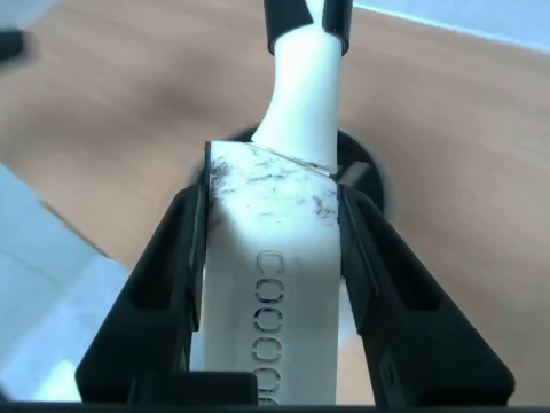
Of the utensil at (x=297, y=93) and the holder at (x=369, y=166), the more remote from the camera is the holder.
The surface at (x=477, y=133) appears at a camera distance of 519 millimetres.
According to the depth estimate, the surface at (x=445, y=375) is 70 millimetres from the camera.
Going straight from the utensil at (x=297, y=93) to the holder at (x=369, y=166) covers 153 millimetres.
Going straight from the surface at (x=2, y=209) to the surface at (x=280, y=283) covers 1148 millimetres.
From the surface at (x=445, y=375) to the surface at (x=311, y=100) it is 89 millimetres.
